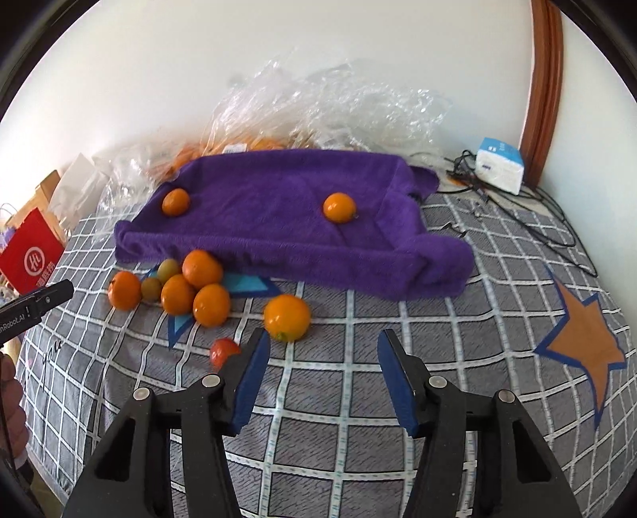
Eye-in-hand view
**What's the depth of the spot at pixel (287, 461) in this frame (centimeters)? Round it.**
11 cm

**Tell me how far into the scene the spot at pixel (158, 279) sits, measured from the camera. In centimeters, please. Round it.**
20 cm

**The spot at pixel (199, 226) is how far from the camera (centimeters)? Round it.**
27 cm

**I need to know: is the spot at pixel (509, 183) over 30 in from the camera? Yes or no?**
No

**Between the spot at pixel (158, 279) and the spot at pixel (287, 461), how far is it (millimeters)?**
197 mm

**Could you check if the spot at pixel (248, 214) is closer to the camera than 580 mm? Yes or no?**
Yes

